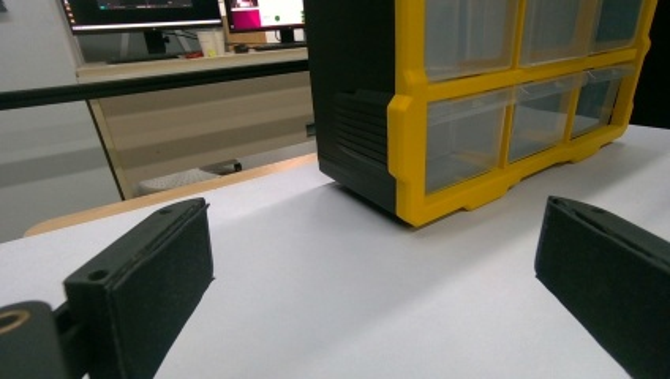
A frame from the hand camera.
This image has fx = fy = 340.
Which one is more distant from the lens: pixel column 380, row 182 or pixel column 210, row 202? -> pixel column 210, row 202
Of pixel column 579, row 313 and pixel column 180, row 26, which one is farther from the camera? -> pixel column 180, row 26
I'm trying to figure out if pixel column 642, row 57 or pixel column 512, row 142 is closer to the camera. Which? -> pixel column 512, row 142
At what distance from the camera does pixel column 566, row 152 appear? (in inches) -> 15.2 inches
Checking: how far is pixel column 642, row 57 from pixel column 512, row 142? (in inches) -> 9.1 inches
